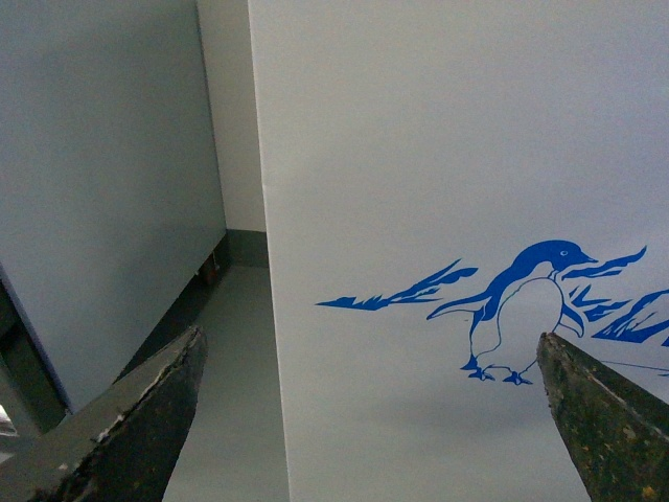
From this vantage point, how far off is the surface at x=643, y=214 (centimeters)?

24.8 cm

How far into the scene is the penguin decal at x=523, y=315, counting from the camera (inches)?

11.8 in

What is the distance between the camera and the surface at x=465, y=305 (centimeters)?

30.4 cm

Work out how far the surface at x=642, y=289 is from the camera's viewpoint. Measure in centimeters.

27.3 cm

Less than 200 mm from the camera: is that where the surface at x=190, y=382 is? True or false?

true

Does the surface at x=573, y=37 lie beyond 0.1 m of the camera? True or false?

true

